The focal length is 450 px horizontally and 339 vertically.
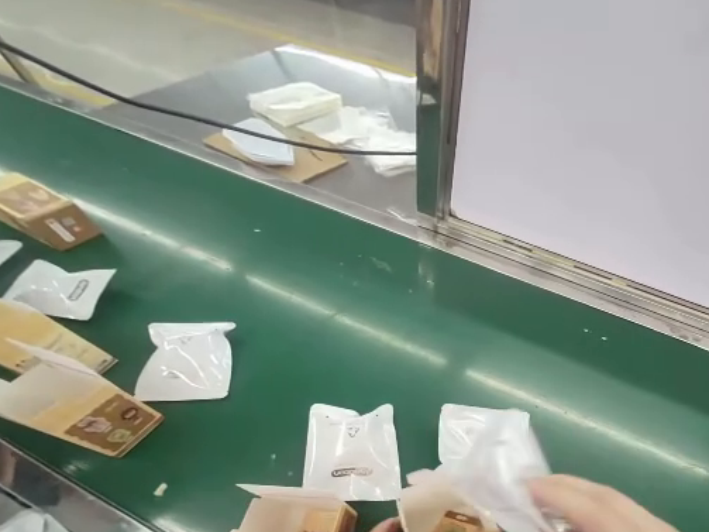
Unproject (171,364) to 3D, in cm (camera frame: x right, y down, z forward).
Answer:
(-22.6, 16.5, 59.9)

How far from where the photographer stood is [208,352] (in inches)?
23.85

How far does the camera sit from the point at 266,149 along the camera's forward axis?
946mm

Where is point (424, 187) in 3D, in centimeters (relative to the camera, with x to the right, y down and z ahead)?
(11.1, -15.3, 73.5)

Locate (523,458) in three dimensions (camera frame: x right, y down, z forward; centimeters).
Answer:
(9.5, 14.4, 22.0)

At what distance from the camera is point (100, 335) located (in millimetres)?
690

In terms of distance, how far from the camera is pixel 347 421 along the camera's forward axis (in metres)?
0.48

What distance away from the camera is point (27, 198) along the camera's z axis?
81.6 centimetres

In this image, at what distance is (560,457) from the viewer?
1.426 feet

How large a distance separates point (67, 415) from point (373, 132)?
0.88 m

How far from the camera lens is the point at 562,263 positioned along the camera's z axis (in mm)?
698

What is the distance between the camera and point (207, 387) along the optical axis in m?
0.56

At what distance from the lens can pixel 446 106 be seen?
2.031 feet
